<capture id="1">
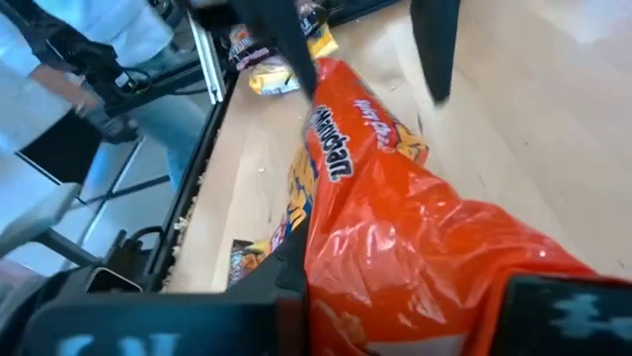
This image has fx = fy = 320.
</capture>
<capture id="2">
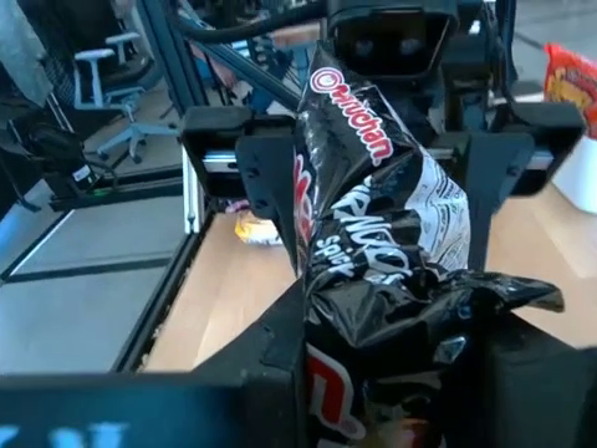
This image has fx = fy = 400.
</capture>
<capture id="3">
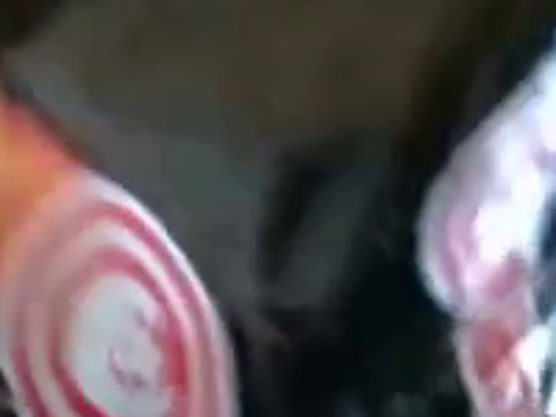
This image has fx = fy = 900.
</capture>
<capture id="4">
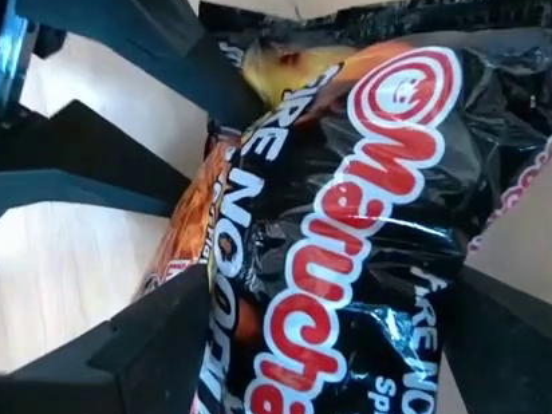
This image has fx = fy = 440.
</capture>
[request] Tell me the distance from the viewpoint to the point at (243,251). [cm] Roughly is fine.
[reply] The depth is 9 centimeters.
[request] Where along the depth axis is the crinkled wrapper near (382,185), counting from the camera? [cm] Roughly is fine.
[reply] I'd say 8 centimeters.
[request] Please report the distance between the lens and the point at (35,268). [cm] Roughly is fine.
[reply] Maybe 24 centimeters.
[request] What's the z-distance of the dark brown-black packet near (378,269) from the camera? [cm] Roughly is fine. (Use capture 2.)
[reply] It's roughly 8 centimeters from the lens.
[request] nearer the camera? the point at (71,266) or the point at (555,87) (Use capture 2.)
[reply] Should be the point at (555,87).
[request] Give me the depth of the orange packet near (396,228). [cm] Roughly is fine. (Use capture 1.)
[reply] Approximately 6 centimeters.
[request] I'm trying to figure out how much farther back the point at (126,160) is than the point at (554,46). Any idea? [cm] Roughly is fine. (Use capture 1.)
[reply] Depth difference is 194 centimeters.
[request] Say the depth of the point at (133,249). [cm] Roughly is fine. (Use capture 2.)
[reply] Maybe 191 centimeters.
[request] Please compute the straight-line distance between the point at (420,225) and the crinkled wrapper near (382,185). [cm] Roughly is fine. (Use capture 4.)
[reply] Straight line: 1 centimeter.
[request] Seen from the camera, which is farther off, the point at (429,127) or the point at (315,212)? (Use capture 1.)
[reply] The point at (429,127) is further away.
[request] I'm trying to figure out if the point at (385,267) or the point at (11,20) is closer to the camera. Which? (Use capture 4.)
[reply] The point at (385,267) is nearer the lens.
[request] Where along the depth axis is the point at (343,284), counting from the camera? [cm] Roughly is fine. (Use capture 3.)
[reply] The camera is 6 centimeters from the point at (343,284).
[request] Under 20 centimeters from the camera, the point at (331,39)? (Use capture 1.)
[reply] no
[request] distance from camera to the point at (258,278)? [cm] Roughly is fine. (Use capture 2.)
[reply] Estimated at 42 centimeters.
